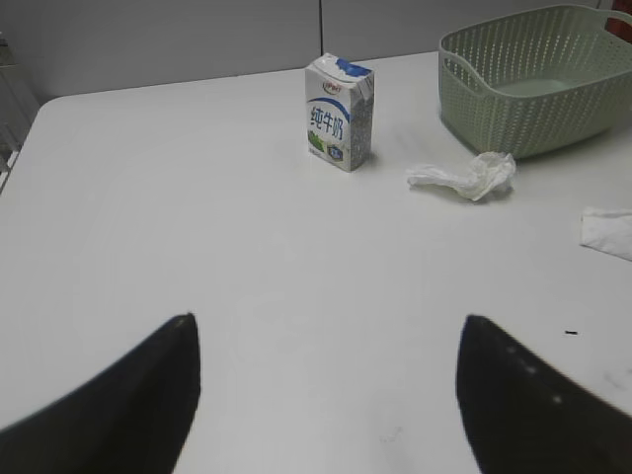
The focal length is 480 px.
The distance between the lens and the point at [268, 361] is 37.1 centimeters.
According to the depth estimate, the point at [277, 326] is 39.2 centimeters from the camera.
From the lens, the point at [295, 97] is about 62.6 centimeters away.
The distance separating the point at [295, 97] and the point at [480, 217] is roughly 28.7 centimeters.
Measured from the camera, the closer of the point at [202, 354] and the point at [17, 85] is the point at [202, 354].
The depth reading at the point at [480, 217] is 47.6 centimeters.
